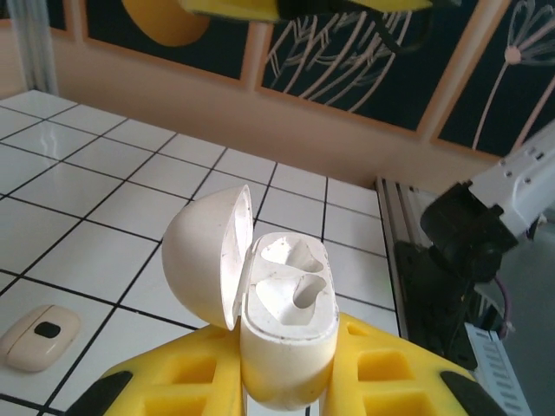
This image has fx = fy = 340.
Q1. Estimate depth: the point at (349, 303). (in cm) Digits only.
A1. 41.0

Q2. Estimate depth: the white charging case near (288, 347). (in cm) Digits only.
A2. 6.3

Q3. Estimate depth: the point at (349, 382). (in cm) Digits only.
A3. 6.0

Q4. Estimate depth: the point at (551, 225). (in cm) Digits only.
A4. 72.0

